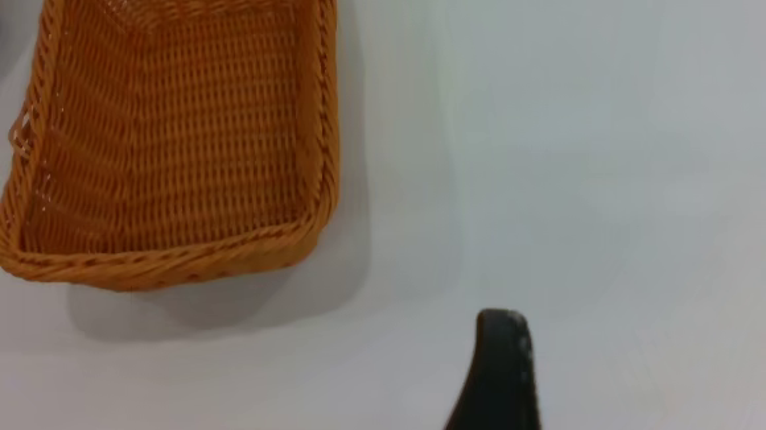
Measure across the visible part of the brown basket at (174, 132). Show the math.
Actual size: about 19.4 cm
Edges: (26, 94), (335, 87)
Size in pixels = sqrt((335 - 26)^2 + (94 - 87)^2) = 309 px
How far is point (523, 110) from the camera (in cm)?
55.3
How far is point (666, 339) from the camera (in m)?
0.465
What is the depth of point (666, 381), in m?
0.454
